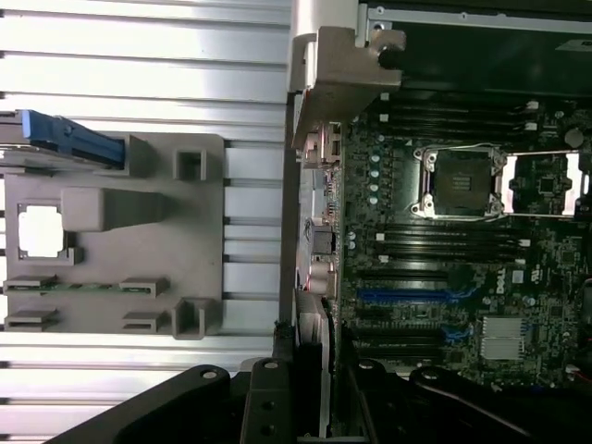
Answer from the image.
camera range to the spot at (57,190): 14.4 inches
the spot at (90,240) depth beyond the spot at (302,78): 3.4 inches
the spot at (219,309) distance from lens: 15.1 inches
